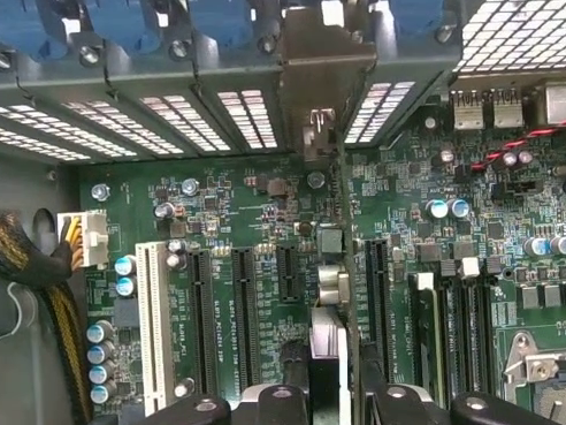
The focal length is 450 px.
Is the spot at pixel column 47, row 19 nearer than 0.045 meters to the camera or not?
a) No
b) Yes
a
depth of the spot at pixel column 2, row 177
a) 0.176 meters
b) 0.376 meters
a
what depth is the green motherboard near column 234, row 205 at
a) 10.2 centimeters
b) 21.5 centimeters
b
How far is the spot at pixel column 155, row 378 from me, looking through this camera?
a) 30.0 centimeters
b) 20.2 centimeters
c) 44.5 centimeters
b
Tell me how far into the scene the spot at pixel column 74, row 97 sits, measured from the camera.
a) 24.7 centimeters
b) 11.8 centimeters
b
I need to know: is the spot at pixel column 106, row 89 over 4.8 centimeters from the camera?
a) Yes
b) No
a
